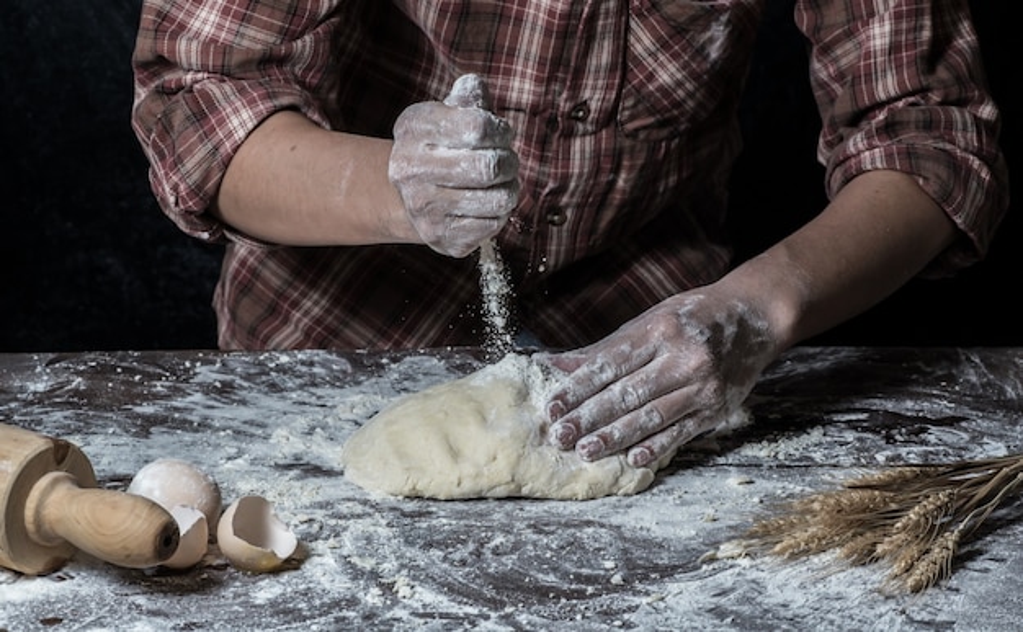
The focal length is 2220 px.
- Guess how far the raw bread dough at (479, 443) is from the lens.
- approximately 4.6 ft
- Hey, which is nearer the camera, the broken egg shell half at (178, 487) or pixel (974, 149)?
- the broken egg shell half at (178, 487)
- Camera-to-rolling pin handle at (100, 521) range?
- approximately 4.0 ft
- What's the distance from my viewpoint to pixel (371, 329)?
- approximately 5.7 ft
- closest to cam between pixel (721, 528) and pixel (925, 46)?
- pixel (721, 528)
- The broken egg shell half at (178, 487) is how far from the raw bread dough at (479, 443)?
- approximately 0.7 ft
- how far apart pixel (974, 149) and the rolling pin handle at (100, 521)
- approximately 2.5 ft
